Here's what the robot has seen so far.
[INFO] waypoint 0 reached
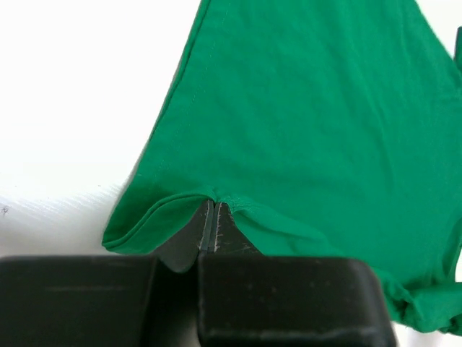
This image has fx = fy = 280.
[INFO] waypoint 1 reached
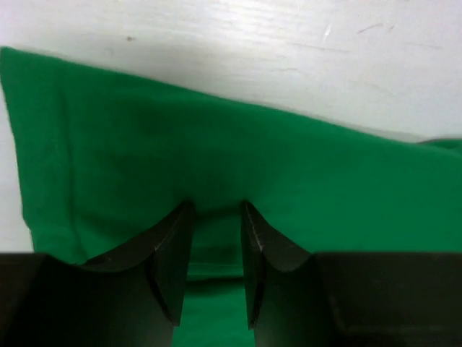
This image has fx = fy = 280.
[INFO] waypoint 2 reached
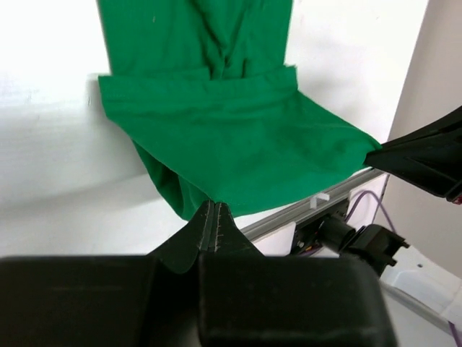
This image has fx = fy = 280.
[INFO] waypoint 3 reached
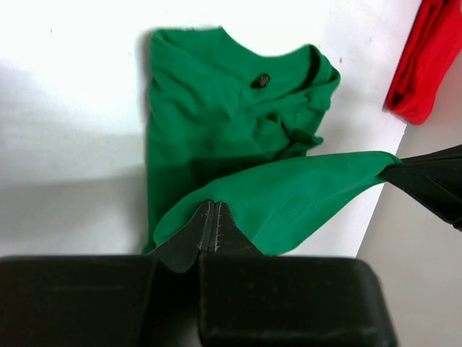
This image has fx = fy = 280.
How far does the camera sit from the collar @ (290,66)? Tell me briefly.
The collar @ (290,66) has a depth from the camera of 281 mm.
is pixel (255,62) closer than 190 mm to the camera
no
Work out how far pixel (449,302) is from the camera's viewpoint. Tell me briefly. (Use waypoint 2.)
The range from the camera to pixel (449,302) is 407 mm.
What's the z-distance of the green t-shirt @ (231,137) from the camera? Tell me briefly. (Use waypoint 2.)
The green t-shirt @ (231,137) appears at a camera distance of 273 mm.
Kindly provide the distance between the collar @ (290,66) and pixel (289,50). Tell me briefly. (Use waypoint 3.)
Taking depth into account, the collar @ (290,66) and pixel (289,50) are 16 mm apart.
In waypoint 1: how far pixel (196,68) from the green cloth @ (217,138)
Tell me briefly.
The real-world distance between pixel (196,68) and the green cloth @ (217,138) is approximately 32 mm.
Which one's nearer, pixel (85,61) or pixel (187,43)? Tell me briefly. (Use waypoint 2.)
Of pixel (85,61) and pixel (187,43), nearest the camera position is pixel (85,61).
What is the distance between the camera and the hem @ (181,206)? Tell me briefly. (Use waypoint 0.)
The camera sees the hem @ (181,206) at a depth of 193 mm.
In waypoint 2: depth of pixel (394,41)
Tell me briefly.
Pixel (394,41) has a depth from the camera of 516 mm.
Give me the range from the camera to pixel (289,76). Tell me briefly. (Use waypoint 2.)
Relative to the camera, pixel (289,76) sits at a depth of 354 mm.
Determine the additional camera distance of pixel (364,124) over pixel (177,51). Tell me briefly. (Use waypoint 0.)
The additional distance from the camera to pixel (364,124), beyond pixel (177,51), is 115 mm.
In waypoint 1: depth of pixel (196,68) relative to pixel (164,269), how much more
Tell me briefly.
The depth of pixel (196,68) exceeds that of pixel (164,269) by 38 mm.
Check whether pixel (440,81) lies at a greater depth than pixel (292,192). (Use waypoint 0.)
yes
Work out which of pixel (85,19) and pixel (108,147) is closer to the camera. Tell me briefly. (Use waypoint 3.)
Comparing how far pixel (85,19) and pixel (108,147) are from the camera, the nearer is pixel (85,19).
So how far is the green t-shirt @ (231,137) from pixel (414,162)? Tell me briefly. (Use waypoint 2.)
distance from the green t-shirt @ (231,137) to pixel (414,162) is roughly 189 mm
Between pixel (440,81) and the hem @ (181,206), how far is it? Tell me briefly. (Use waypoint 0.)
The hem @ (181,206) and pixel (440,81) are 383 mm apart.
